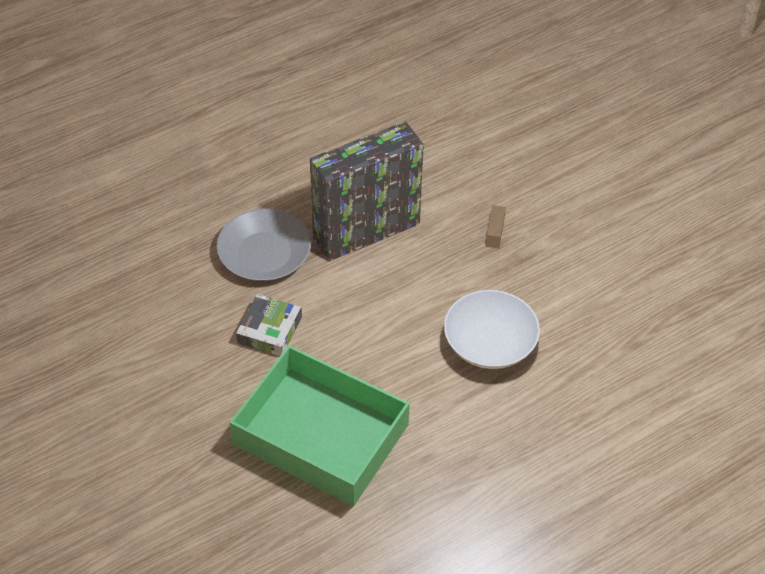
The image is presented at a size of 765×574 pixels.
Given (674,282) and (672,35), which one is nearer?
(674,282)

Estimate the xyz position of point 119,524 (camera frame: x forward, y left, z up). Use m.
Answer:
(2.127, 0.384, -0.346)

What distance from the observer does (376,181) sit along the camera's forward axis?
7.703 feet

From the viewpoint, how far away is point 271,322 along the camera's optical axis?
7.627 ft

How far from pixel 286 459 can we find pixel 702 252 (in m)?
0.81

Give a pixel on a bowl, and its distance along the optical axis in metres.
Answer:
(491, 329), 2.352 metres

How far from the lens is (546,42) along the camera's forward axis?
278.6 cm

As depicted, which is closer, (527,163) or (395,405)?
(395,405)

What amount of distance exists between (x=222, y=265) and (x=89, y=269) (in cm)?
22.0

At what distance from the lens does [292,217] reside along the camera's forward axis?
2469 mm

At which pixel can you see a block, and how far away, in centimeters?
(495,226), 245.2 centimeters

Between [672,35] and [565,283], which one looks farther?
[672,35]

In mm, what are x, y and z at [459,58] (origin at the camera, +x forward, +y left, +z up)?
(2755, -146, 431)

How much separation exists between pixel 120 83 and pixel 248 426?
0.81 metres

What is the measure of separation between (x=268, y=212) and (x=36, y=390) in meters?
0.49

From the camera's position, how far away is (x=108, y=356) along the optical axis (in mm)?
2314

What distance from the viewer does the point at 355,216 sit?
2.39 m

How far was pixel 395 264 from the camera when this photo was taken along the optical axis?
243.9 centimetres

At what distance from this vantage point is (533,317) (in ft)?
7.61
